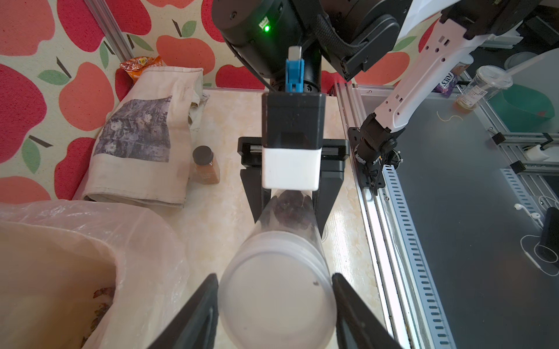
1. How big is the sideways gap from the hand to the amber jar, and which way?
left: 163 mm
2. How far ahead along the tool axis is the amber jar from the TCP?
344 mm
